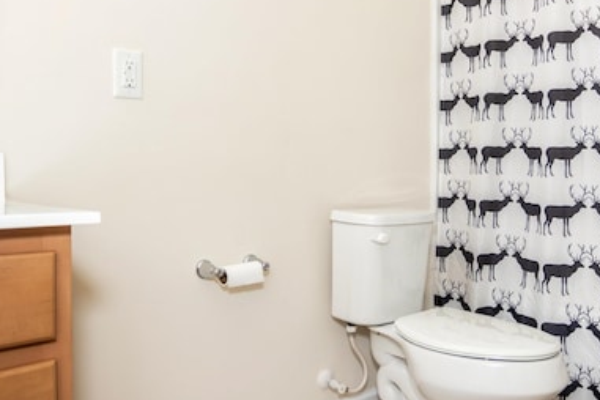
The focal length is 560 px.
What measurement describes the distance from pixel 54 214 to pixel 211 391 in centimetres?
94

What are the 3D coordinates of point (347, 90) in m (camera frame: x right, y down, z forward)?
(0.17, -0.40, 2.01)

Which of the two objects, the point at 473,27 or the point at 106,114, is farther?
the point at 473,27

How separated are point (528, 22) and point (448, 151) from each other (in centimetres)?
57

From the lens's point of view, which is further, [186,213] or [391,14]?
[391,14]

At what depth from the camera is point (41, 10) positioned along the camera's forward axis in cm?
138

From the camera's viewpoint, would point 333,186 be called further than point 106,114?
Yes

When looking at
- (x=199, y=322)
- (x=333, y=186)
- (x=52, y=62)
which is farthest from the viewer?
(x=333, y=186)

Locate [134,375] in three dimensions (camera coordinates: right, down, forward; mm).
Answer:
(-447, 476, 1563)

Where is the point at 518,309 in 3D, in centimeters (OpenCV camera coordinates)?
(80, 40, 201)

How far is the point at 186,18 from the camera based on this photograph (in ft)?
5.26

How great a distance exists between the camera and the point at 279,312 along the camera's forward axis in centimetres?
188

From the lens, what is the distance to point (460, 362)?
154 cm

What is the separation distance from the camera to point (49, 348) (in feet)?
3.28

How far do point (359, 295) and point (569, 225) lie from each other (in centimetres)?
75

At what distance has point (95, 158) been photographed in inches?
57.8

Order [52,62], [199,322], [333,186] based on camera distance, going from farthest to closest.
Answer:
[333,186] → [199,322] → [52,62]

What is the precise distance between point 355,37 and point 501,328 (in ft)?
3.66

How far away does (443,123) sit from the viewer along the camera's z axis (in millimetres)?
2258

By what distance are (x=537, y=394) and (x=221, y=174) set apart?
42.6 inches

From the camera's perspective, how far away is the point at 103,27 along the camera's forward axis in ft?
4.80

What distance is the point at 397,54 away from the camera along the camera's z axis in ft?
7.05

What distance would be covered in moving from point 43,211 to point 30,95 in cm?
46
